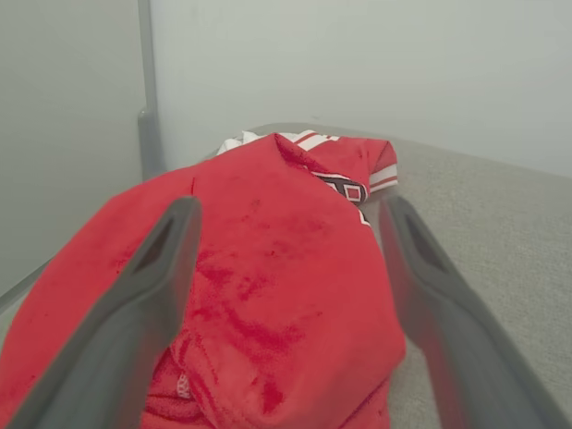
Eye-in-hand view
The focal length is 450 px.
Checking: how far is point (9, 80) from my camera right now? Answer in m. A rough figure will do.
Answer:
0.61
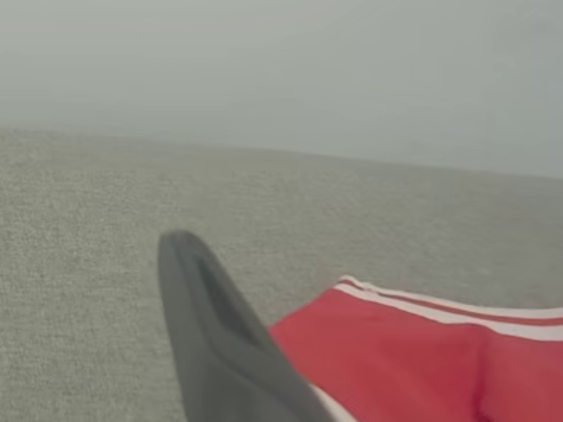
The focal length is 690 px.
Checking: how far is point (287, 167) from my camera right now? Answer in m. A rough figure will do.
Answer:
0.45
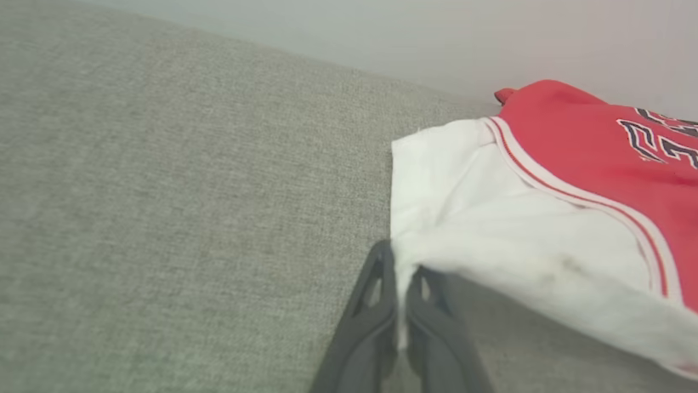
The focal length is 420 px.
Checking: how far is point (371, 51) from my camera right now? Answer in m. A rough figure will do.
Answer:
0.41
